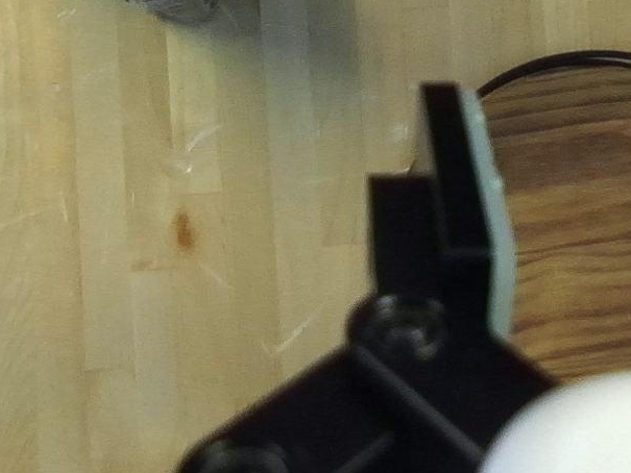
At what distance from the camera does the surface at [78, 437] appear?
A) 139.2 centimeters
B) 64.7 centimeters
B)
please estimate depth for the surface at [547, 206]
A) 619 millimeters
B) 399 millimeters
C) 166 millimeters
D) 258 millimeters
A)
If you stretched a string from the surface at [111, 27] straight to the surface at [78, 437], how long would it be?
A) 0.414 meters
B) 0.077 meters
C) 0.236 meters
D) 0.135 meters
C)
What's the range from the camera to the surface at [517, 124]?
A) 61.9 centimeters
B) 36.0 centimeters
A)
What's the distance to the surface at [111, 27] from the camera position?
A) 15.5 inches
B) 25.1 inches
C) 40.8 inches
B)
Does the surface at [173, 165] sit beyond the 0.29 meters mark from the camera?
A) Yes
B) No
A)
